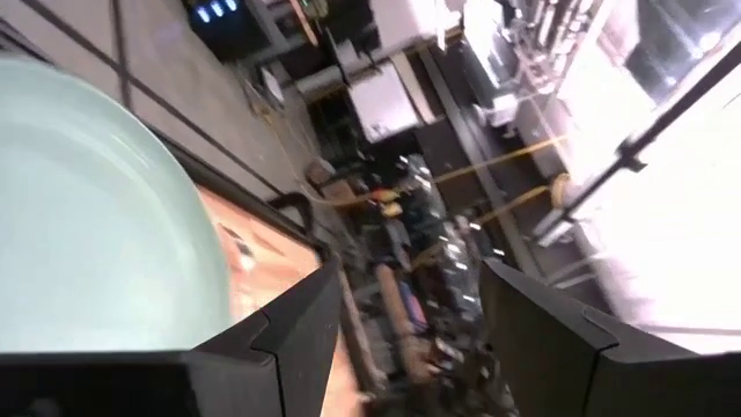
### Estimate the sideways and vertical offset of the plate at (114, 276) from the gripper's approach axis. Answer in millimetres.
The gripper should go 200 mm to the left and 80 mm down.

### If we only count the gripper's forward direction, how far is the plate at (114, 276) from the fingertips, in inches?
Roughly 5.6 in.

